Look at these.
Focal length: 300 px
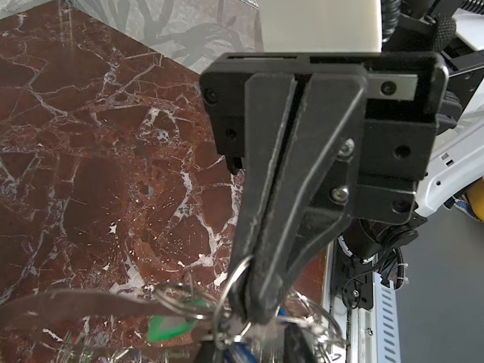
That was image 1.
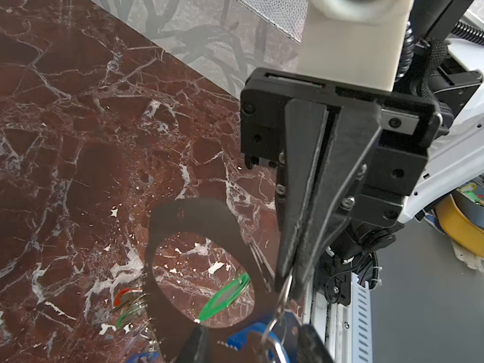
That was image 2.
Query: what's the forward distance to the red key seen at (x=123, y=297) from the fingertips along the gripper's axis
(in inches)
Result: 7.6 in.
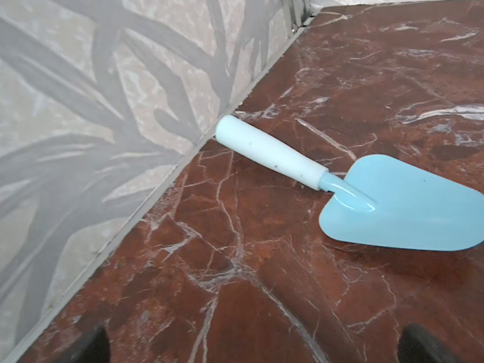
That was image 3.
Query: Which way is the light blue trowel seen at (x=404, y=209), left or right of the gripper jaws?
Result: Right.
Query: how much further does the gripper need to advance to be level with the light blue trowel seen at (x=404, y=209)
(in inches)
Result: 3.6 in.
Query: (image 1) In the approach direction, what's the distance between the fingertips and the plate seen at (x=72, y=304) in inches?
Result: 6.7 in.
